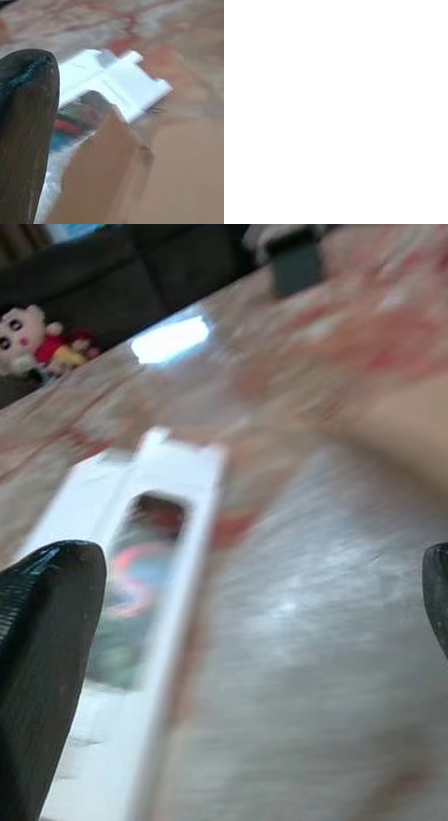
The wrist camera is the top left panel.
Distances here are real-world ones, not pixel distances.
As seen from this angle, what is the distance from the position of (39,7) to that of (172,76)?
471 millimetres

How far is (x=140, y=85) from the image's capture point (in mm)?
400

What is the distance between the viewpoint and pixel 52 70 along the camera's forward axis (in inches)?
3.74

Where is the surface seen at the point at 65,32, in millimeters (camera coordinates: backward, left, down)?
(-658, 73, -125)

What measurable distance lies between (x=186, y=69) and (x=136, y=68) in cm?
7.0

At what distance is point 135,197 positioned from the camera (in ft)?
0.903

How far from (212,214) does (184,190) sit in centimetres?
2.7

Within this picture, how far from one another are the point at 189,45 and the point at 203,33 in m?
0.039

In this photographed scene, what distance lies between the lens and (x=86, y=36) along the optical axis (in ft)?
2.037

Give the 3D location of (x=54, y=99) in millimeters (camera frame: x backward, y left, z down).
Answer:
(-99, 13, -3)

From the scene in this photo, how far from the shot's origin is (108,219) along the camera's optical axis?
0.869ft

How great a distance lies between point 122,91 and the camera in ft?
1.290

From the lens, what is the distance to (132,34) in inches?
22.88

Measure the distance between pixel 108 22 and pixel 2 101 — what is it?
605 millimetres

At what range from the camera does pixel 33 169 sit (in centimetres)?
8.3

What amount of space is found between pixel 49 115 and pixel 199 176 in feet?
0.649

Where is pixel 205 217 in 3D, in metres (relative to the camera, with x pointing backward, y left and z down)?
(-0.243, -0.054, 0.061)

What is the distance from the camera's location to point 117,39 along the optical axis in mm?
579
